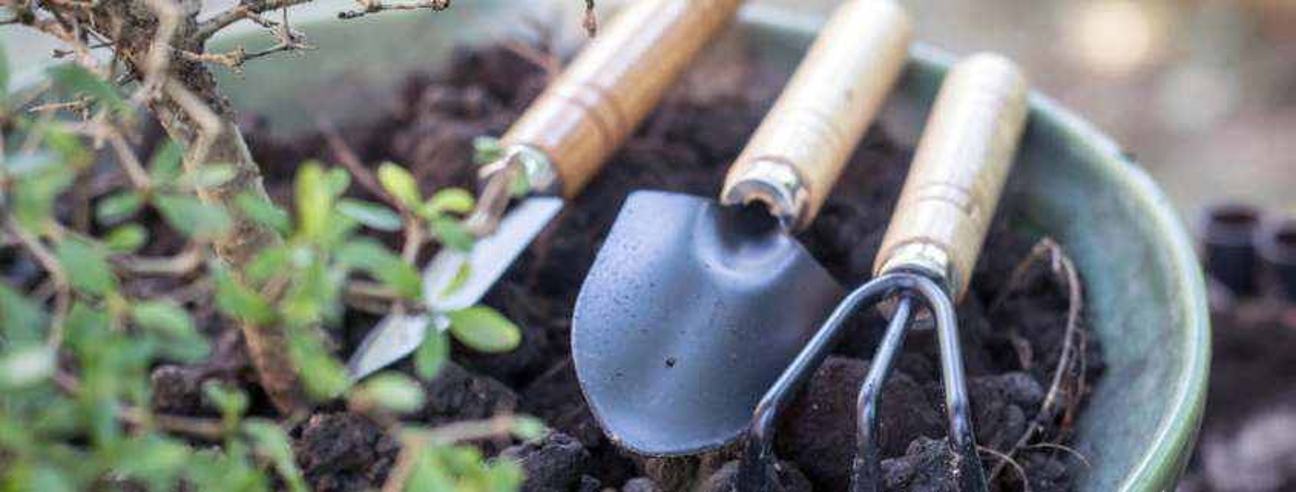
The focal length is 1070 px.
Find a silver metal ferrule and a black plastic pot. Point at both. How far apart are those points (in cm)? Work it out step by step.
Silver metal ferrule: pixel (922, 267), depth ≈ 24.7 cm
Black plastic pot: pixel (1232, 244), depth ≈ 53.9 cm
Gap in the image plane ≈ 23.1 cm
Depth gap = 53.9 − 24.7 = 29.2 cm
Distance = √(gap in the image plane² + depth gap²) = √(23.1² + 29.2²) = 37.2 cm
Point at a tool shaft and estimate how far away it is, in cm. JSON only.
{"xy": [960, 164], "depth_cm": 26.8}
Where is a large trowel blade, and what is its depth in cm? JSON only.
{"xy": [692, 321], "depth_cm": 25.5}
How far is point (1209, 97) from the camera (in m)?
0.641
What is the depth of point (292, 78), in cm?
35.6
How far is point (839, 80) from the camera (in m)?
0.293
